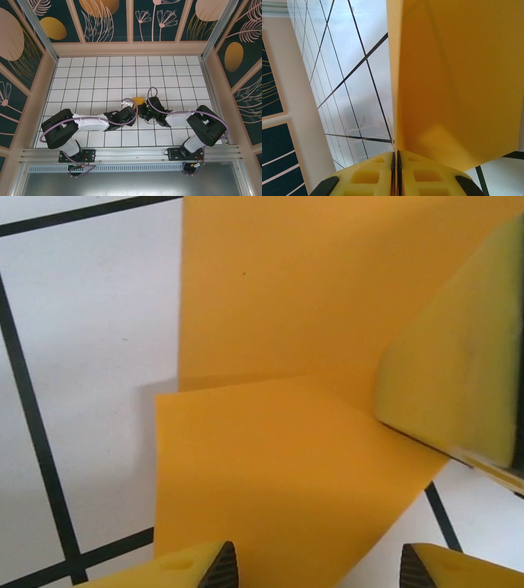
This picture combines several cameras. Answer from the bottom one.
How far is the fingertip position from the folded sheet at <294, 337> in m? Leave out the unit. 0.070
